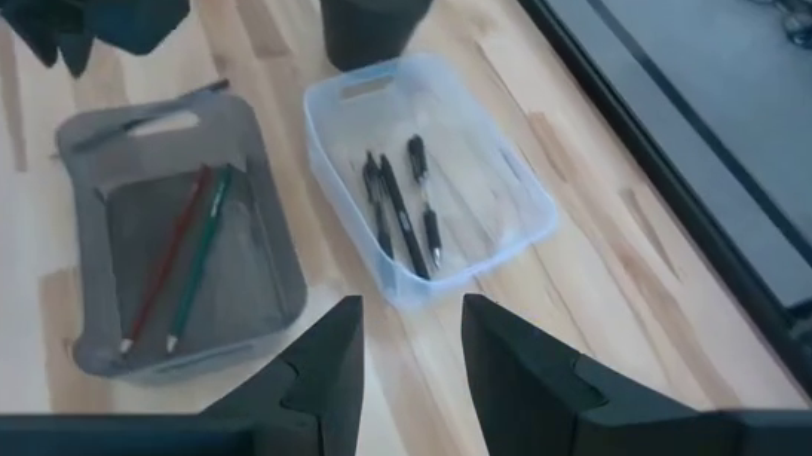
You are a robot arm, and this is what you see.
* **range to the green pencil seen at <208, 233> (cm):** 39.7
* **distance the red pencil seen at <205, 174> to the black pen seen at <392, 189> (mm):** 168
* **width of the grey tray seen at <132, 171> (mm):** 157
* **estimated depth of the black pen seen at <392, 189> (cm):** 44.3
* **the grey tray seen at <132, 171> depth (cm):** 40.8
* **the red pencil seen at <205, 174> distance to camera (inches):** 16.7
